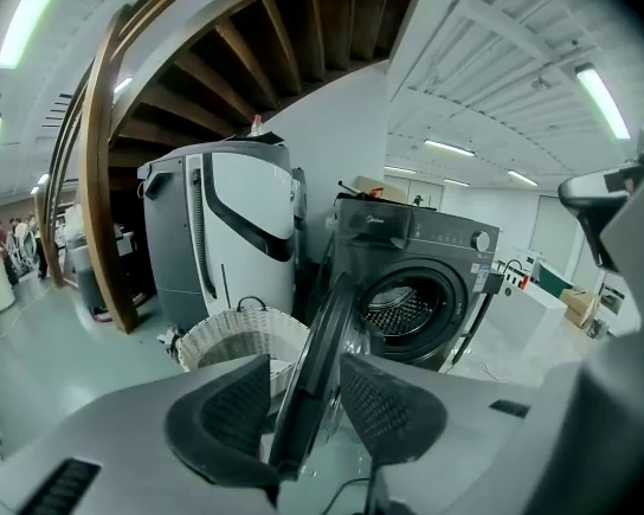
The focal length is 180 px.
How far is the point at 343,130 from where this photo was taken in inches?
70.15

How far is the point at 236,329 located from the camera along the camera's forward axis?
71.5 centimetres

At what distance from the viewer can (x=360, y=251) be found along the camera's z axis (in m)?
0.582

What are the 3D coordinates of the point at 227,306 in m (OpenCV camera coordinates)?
(-0.425, 0.218, 0.729)

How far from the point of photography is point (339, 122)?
1741 mm

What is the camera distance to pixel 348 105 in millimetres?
1682

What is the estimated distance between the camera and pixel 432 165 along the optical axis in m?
5.594

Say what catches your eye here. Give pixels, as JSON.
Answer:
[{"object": "door", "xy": [322, 348]}]

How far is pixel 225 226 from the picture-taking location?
2.077 ft

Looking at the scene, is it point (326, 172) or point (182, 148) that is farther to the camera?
point (326, 172)

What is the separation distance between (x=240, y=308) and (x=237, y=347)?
204 mm

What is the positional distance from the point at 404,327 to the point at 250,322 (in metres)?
0.731

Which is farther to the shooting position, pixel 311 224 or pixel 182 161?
pixel 311 224

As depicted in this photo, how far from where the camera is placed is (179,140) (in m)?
1.115

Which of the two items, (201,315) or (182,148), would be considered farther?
(201,315)

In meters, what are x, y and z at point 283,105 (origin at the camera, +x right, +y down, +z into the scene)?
(-0.379, -1.651, 1.611)

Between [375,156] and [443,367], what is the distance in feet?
7.486

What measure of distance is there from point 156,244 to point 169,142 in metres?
1.062
